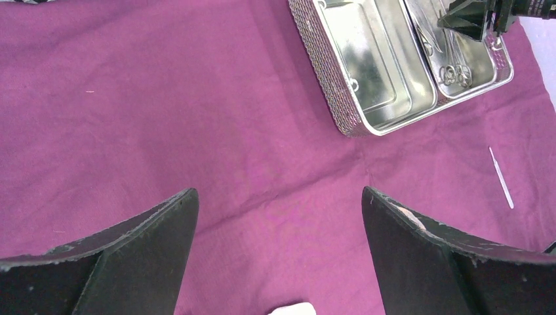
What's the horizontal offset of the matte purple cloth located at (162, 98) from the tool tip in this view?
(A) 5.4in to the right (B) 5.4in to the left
(B)
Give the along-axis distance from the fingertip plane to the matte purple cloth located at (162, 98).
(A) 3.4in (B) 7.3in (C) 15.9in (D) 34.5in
(B)
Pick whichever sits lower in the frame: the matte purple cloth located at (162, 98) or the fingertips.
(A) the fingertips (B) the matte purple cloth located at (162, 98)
(A)
